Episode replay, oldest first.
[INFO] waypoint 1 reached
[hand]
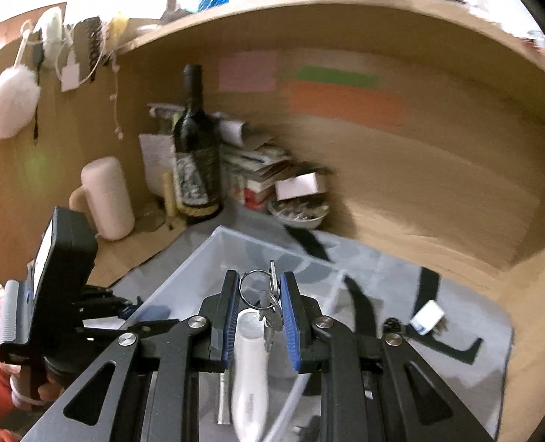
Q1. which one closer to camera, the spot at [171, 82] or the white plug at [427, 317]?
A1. The white plug at [427, 317]

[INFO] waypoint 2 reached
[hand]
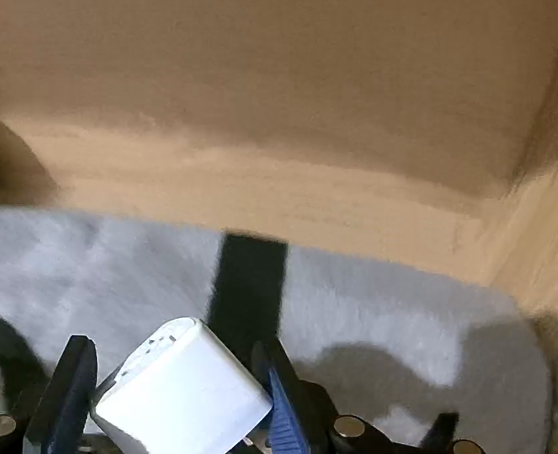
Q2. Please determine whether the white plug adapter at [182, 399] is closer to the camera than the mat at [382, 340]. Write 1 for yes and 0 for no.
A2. 1

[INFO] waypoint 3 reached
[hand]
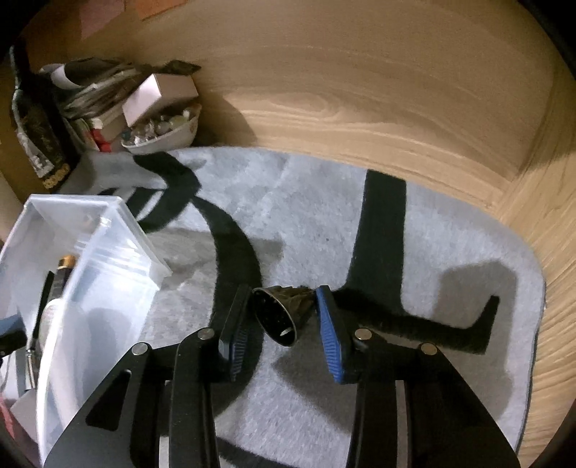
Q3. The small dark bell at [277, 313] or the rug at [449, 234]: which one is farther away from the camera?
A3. The rug

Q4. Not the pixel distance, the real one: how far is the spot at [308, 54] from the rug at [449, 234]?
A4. 22.2 centimetres

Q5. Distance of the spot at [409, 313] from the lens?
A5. 12.8 centimetres

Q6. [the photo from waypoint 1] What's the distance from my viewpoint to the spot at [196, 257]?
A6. 24.7 centimetres

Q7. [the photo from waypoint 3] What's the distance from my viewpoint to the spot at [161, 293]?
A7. 13.9 centimetres

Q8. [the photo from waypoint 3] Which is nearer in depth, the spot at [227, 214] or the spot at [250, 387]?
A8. The spot at [250, 387]

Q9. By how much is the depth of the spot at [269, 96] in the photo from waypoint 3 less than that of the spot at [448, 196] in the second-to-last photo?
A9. 8.7 centimetres

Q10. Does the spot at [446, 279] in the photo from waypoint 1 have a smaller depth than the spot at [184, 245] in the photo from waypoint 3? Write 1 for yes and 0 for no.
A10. 0

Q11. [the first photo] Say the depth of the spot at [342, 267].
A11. 34.4 centimetres

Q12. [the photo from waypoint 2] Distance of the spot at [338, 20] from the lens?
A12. 23.1 centimetres

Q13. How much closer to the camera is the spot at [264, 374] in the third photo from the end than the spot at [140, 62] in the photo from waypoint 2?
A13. 6.7 centimetres

